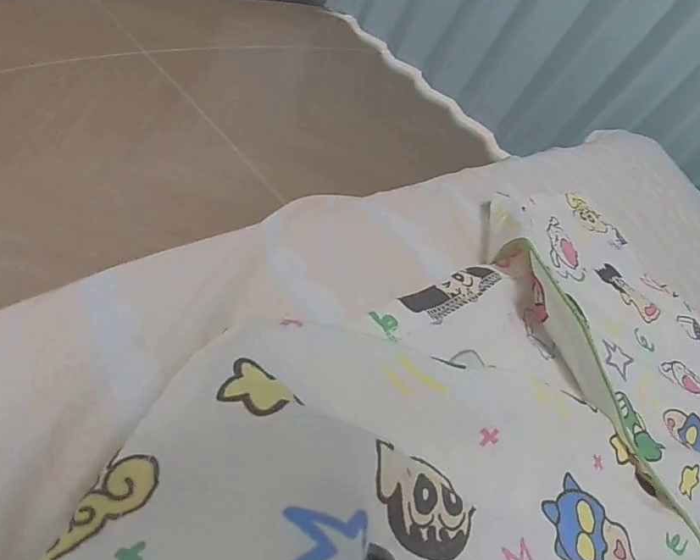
Query: From the viewpoint of this shot, is the point at (458, 314) under 0.36 meters away? (Y/N)
Result: Y
Query: Estimate how far from the lens the point at (119, 363) is.
Result: As far as I can tell, the point at (119, 363) is 0.122 meters from the camera.
Query: How far into the scene is the point at (450, 35), counting from the camera?
Result: Along the camera's viewing axis, the point at (450, 35) is 1.582 meters out.
Query: Tell me the distance from the camera to the point at (130, 319).
Result: The point at (130, 319) lies at roughly 0.136 meters from the camera.
Query: In this picture, how far from the camera is the point at (578, 437)?
Result: The distance from the camera to the point at (578, 437) is 0.176 meters.
Query: What is the depth value of the point at (435, 151)?
Result: The distance between the lens and the point at (435, 151) is 1.344 meters.
Query: So how far away from us is the point at (39, 253) in this picture?
Result: The camera is separated from the point at (39, 253) by 0.563 meters.
